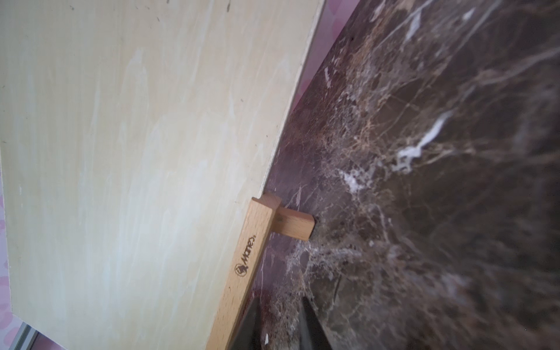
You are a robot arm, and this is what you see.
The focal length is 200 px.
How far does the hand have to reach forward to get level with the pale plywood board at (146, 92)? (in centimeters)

About 6.0 centimeters.

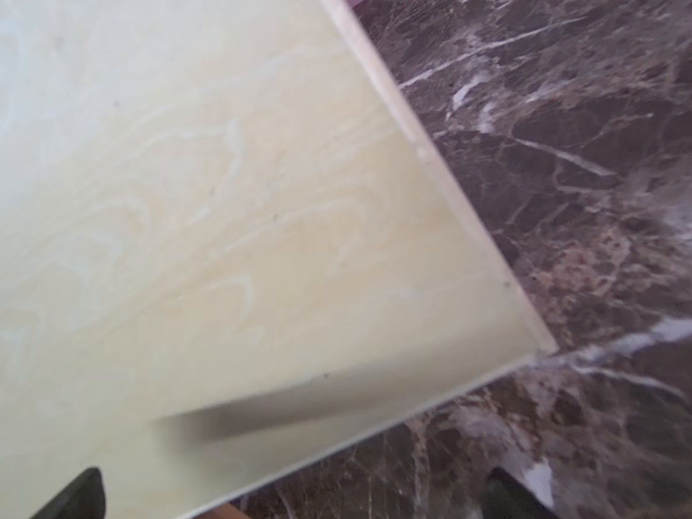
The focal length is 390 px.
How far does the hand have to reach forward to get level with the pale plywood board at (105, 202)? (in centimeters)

About 1.6 centimeters.

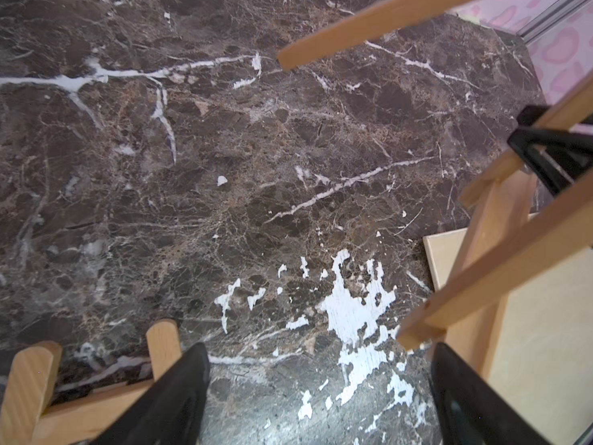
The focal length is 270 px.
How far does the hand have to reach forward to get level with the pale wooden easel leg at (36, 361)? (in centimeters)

About 4.1 centimeters.

